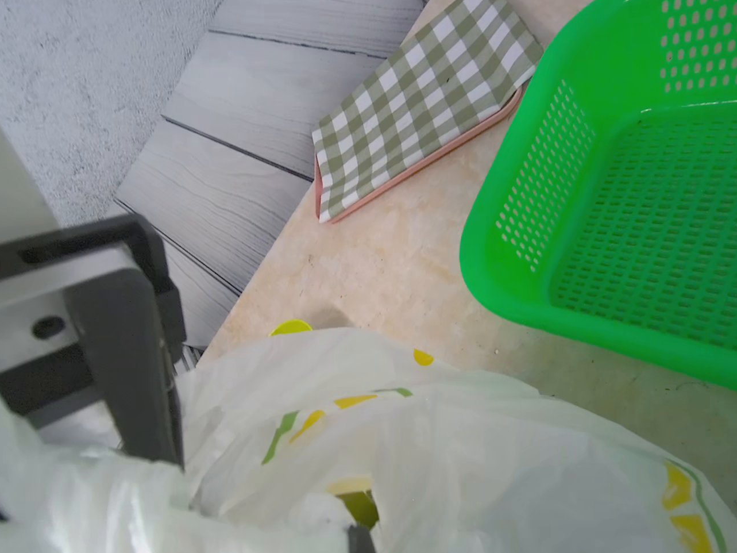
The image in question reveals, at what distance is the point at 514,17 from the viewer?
49.6cm

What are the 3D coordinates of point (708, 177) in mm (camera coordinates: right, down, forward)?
(252, -66, 310)

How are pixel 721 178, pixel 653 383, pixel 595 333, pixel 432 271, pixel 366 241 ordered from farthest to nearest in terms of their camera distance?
1. pixel 366 241
2. pixel 432 271
3. pixel 721 178
4. pixel 653 383
5. pixel 595 333

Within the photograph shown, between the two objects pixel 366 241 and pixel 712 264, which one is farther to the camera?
pixel 366 241

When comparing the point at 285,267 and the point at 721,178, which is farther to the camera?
the point at 285,267

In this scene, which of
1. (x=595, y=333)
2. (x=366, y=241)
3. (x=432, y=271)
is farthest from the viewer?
(x=366, y=241)

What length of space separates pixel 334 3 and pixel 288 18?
81 mm

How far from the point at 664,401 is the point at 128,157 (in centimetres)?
65.3

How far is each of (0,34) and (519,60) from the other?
0.581 metres

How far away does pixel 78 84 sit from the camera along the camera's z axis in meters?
0.491

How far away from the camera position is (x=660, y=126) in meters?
0.349

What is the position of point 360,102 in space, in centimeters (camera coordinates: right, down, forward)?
(-1.6, -24.7, 62.7)

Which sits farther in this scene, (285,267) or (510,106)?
(285,267)

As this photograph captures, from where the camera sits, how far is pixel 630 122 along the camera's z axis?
14.27 inches

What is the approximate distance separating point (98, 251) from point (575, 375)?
321 millimetres

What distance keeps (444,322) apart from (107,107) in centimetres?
50.7

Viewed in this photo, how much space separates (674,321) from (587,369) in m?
0.063

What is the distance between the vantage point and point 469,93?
1.634ft

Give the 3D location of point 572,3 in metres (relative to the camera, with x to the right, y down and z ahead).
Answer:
(0.224, -0.278, 0.472)

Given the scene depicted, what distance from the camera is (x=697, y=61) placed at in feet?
1.048

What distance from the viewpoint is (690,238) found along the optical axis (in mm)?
299

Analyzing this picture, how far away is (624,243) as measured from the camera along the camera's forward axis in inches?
12.76

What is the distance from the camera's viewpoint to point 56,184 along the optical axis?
1.659 feet
